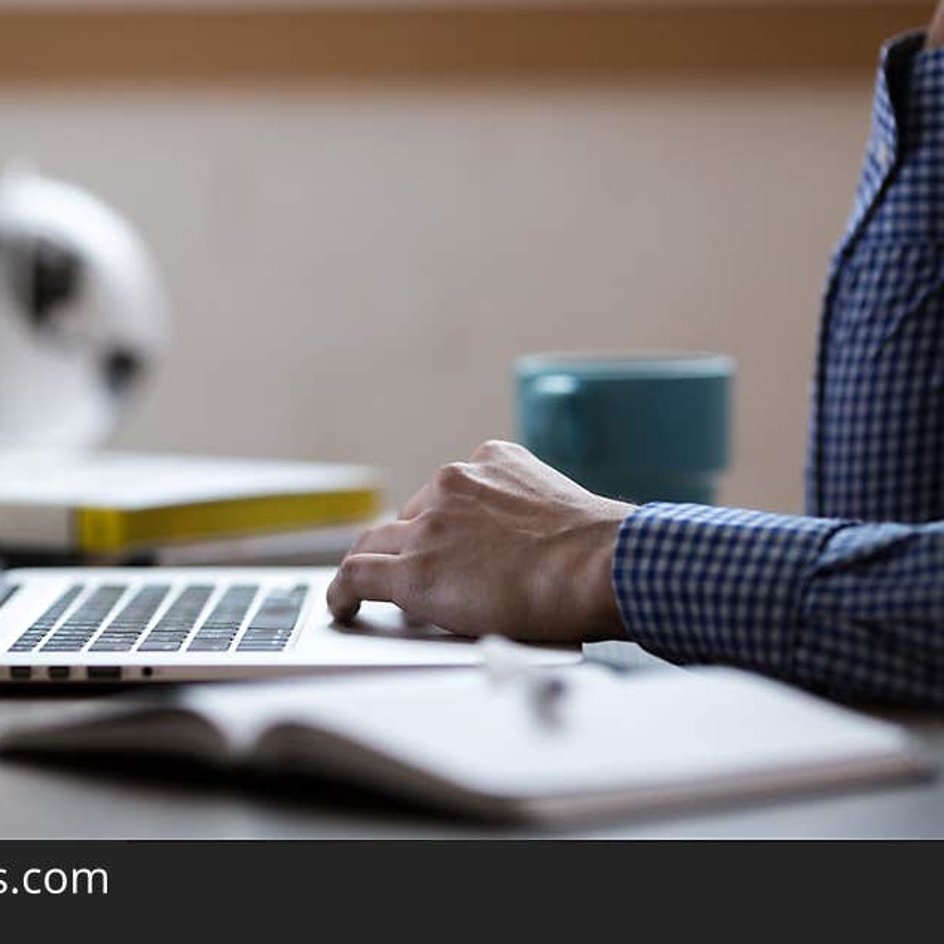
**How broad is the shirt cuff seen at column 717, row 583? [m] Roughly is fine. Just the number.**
0.06

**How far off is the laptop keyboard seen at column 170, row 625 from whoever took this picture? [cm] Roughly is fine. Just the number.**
96

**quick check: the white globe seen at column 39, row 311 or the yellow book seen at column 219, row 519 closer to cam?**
yellow book

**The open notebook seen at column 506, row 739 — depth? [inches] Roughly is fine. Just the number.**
29

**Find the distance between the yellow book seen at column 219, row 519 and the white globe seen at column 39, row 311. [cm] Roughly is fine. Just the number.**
30

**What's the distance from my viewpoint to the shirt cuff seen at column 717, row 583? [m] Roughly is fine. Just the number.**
0.87

